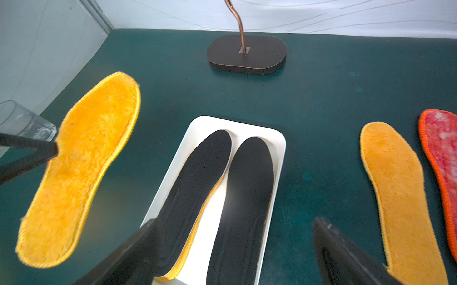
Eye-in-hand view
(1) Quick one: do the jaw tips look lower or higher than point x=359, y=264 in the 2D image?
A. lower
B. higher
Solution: B
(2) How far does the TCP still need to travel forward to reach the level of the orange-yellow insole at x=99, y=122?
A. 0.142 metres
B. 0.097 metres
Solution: A
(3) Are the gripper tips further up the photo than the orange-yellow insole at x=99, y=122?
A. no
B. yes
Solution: A
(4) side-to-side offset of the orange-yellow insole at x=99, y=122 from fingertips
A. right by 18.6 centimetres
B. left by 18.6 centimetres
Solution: B
